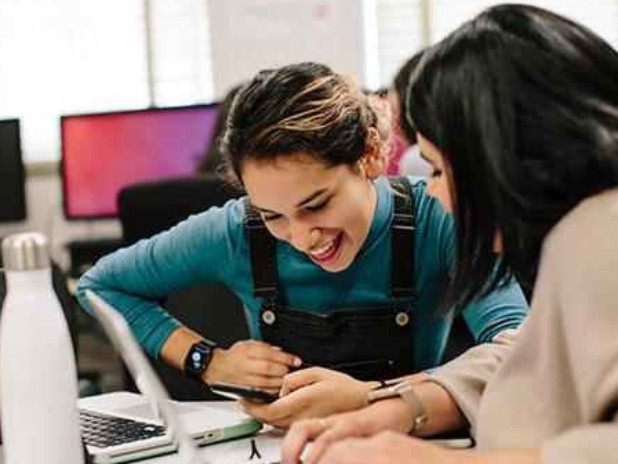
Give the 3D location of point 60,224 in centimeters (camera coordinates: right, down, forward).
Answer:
(-103, -3, 376)

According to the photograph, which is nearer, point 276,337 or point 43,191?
point 276,337

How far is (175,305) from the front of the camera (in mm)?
1725

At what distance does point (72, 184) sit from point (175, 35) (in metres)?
0.83

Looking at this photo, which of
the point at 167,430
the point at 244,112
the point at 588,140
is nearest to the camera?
the point at 588,140

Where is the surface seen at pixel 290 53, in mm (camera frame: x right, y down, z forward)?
(-75, -718, 3639)

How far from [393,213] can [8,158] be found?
2454mm

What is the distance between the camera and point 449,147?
0.76 metres

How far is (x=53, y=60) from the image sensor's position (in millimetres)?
3976

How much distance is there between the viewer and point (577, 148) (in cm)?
69

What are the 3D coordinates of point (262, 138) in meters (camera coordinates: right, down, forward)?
(-0.06, -0.13, 1.26)

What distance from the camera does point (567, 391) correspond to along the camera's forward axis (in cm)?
72

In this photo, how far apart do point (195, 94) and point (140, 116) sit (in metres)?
0.55

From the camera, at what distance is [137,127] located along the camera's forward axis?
3366mm

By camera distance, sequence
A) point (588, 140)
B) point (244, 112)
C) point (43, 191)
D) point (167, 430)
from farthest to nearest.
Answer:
point (43, 191) > point (244, 112) > point (167, 430) > point (588, 140)

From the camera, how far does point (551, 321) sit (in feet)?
2.33

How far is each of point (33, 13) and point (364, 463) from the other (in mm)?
3653

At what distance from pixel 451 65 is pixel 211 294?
1.03m

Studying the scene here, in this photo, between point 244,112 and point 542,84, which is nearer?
point 542,84

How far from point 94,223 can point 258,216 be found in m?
2.45

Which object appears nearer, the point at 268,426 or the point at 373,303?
the point at 268,426

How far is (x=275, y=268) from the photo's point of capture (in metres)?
1.40

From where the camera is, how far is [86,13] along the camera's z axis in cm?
393
